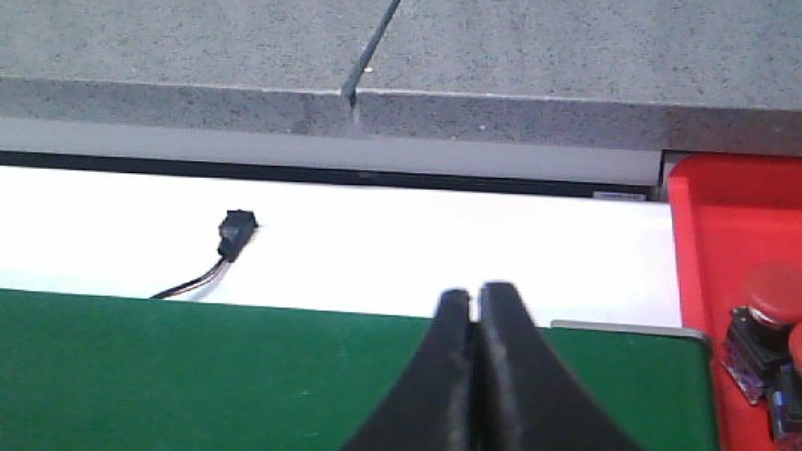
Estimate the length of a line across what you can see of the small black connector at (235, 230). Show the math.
Actual size ~ 3.7 cm
Edge pixels: (221, 254), (247, 211)
Size in pixels = sqrt((247 - 221)**2 + (254 - 211)**2) = 50 px
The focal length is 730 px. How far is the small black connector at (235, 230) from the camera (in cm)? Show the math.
Distance = focal length * actual size / size in pixels = 730 * 3.7 / 50 = 54.0 cm
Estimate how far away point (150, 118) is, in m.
0.561
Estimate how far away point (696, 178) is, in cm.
52.9
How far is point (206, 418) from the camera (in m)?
0.347
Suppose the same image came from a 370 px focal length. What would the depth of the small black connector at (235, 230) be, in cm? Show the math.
Distance = focal length * actual size / size in pixels = 370 * 3.7 / 50 = 27.4 cm
